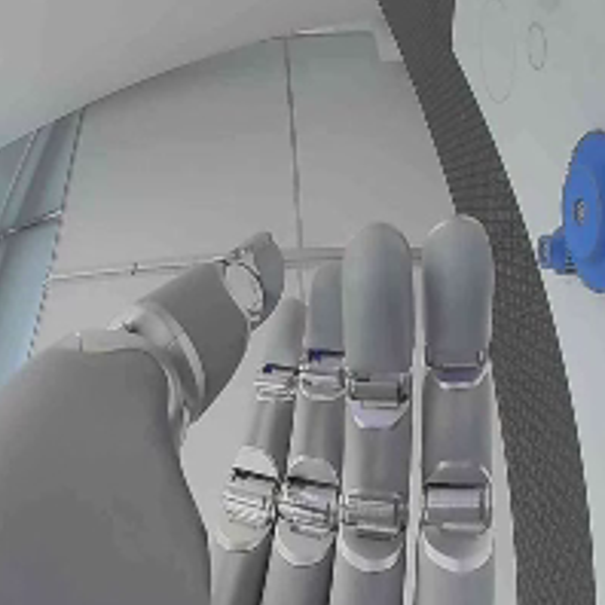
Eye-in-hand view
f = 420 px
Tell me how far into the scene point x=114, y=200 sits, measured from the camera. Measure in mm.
1356
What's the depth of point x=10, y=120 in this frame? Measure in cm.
113.2
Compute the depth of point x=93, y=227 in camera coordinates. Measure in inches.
51.8
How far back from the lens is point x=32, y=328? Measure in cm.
123.8
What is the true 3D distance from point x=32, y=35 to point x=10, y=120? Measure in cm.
28.8
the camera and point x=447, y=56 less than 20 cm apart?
no
